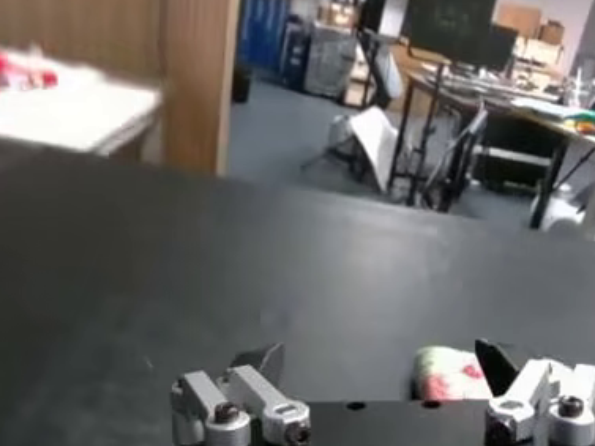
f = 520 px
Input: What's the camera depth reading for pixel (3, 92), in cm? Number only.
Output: 79.9
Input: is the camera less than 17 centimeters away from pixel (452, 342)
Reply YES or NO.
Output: NO
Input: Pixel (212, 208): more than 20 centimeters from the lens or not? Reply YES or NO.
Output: YES
